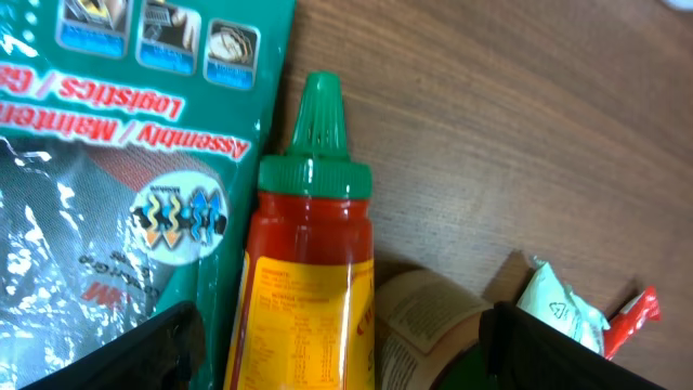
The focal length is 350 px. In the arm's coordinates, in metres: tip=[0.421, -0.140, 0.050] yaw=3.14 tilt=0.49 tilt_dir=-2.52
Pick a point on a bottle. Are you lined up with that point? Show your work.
Bottle: pixel (304, 329)
Going straight down, the gripper lands at: (324, 296)
Gap right in the picture ≈ -0.007 m
Gap up in the picture ≈ -0.010 m
Picture right, in the arm's axes = (cos(yaw), sin(yaw)) = (cos(3.14), sin(3.14)) = (-1.000, 0.002)
Picture up, in the arm's axes = (-sin(yaw), cos(yaw)) = (-0.002, -1.000)
Move = gap right × picture right + gap up × picture up = -0.007 × (-1.000, 0.002) + (-0.010) × (-0.002, -1.000) = (0.007, 0.010) m
Target = tip + move = (0.421, -0.140) + (0.007, 0.010) = (0.428, -0.130) m
Distance to move = √(0.007² + 0.010²) = 0.012 m
Lined up (within 0.02 m)? 0.012 < 0.02, so yes
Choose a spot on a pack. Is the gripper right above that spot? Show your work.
Pack: pixel (141, 77)
Going straight down, the gripper lands at: (324, 296)
Gap right in the picture ≈ -0.048 m
Gap up in the picture ≈ 0.066 m
Picture right, in the arm's axes = (cos(yaw), sin(yaw)) = (cos(3.14), sin(3.14)) = (-1.000, 0.002)
Picture up, in the arm's axes = (-sin(yaw), cos(yaw)) = (-0.002, -1.000)
Move = gap right × picture right + gap up × picture up = -0.048 × (-1.000, 0.002) + 0.066 × (-0.002, -1.000) = (0.048, -0.066) m
Target = tip + move = (0.421, -0.140) + (0.048, -0.066) = (0.469, -0.206) m
Distance to move = √(0.048² + (-0.066)²) = 0.082 m
Lined up (within 0.02 m)? 0.082 ≥ 0.02, so no
